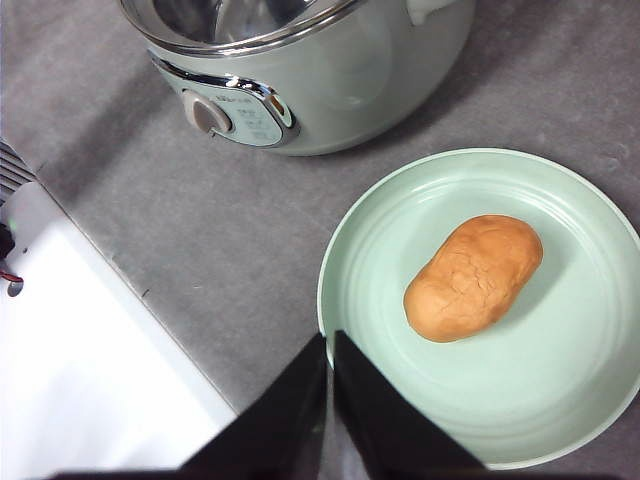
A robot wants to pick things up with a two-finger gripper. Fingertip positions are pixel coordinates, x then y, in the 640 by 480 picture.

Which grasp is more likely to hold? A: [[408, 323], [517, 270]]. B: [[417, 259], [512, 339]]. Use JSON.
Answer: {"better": "B", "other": "finger_hits_object"}

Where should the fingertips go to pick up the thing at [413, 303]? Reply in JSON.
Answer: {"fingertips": [[427, 248], [525, 325]]}

